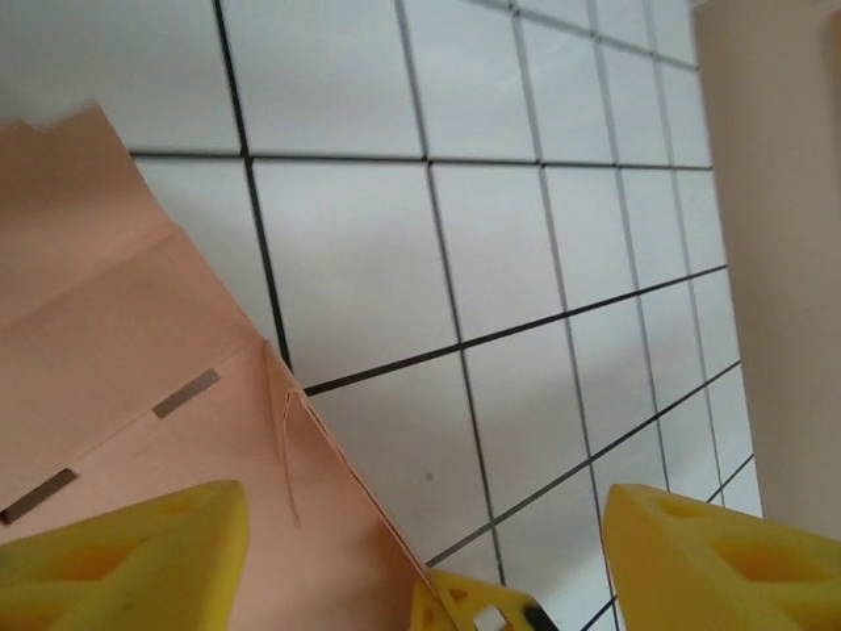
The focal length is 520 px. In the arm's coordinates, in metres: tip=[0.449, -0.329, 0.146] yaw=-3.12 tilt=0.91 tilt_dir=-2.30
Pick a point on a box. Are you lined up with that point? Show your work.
Box: pixel (118, 381)
Where the gripper would land if lowered straight down: (213, 457)
Gap right in the picture ≈ -0.030 m
Gap up in the picture ≈ 0.024 m
Picture right, in the arm's axes = (cos(yaw), sin(yaw)) = (cos(-3.12), sin(-3.12)) = (-1.000, -0.022)
Picture up, in the arm's axes = (-sin(yaw), cos(yaw)) = (0.022, -1.000)
Move = gap right × picture right + gap up × picture up = -0.030 × (-1.000, -0.022) + 0.024 × (0.022, -1.000) = (0.031, -0.023) m
Goal = tip + move = (0.449, -0.329) + (0.031, -0.023) = (0.480, -0.352) m
Distance to move = √(0.031² + (-0.023)²) = 0.039 m
Lined up (within 0.02 m)? 0.039 ≥ 0.02, so no
